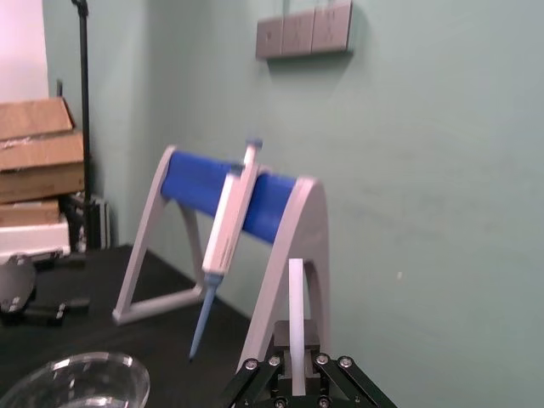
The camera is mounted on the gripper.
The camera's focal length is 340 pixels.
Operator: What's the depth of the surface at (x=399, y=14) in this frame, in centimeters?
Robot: I'd estimate 60.7 cm.
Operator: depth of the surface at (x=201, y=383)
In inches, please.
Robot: I'd estimate 16.0 in.
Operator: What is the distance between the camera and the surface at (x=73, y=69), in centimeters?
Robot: Estimated at 182.5 cm.
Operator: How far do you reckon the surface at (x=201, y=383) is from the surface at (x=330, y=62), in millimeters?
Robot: 645 mm
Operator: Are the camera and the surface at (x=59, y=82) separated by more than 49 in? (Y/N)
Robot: Y.
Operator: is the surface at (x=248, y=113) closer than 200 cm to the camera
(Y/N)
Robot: Y.
